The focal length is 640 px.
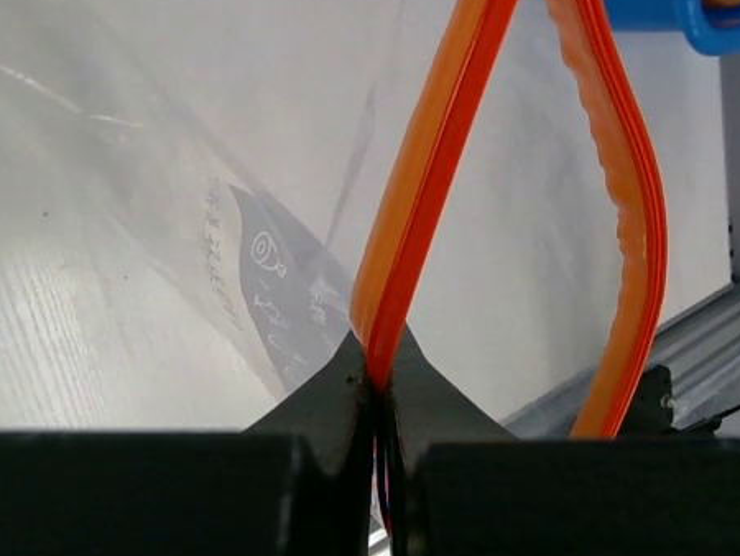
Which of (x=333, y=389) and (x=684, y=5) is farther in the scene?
(x=684, y=5)

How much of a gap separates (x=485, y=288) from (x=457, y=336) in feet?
0.149

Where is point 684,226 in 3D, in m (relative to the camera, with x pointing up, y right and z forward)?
(0.055, 0.327, 0.656)

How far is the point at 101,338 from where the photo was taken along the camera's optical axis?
36.6 centimetres

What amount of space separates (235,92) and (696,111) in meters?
0.493

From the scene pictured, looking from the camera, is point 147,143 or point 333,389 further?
point 147,143

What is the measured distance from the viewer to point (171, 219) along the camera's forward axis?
0.376 meters

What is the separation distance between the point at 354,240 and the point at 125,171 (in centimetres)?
15.6

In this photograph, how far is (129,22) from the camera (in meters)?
0.344

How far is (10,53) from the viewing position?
31.8 cm

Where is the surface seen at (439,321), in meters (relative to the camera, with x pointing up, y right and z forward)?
(-0.032, 0.053, 0.499)

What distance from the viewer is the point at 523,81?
19.91 inches

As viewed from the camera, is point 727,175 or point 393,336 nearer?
point 393,336

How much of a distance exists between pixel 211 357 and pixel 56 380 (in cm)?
8.7

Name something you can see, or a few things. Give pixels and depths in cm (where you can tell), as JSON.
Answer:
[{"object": "zip-top bag", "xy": [166, 157], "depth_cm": 36.8}, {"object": "zipper", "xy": [433, 173]}]

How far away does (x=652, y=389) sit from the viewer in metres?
0.646

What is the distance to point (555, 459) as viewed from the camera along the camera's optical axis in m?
0.034

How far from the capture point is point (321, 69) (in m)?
0.410
